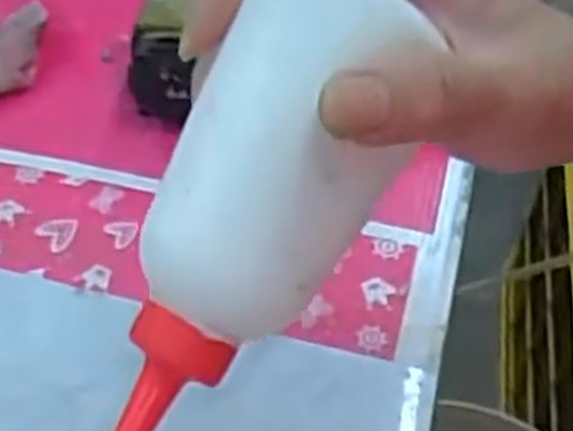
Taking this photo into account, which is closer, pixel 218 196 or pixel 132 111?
pixel 218 196

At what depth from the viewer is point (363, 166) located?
25.9 cm

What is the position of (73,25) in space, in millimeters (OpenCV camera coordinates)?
(-138, -123, 620)

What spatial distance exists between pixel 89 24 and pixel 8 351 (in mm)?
259

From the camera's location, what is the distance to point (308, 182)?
25.5cm

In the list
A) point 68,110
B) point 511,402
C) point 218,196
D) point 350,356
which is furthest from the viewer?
point 511,402

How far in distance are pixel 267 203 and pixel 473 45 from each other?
0.238 feet

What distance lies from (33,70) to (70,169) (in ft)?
0.299

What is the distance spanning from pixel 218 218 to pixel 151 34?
0.946 ft

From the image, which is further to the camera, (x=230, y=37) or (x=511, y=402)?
(x=511, y=402)

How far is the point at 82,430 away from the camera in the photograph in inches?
16.26

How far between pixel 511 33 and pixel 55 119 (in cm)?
34.7

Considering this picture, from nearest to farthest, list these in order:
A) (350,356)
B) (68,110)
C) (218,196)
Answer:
(218,196), (350,356), (68,110)

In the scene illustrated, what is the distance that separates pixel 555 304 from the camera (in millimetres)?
1034

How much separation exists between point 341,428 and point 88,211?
0.180m

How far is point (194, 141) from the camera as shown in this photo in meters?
0.265

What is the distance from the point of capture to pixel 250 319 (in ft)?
0.872

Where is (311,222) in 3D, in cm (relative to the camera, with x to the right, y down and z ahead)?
(0.6, 0.2, 25.8)

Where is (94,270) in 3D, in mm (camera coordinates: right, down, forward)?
(-97, 28, 487)

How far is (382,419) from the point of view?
432 millimetres

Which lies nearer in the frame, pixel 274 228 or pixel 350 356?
pixel 274 228

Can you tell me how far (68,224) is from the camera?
0.506 metres

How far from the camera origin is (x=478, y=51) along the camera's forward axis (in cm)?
26.7
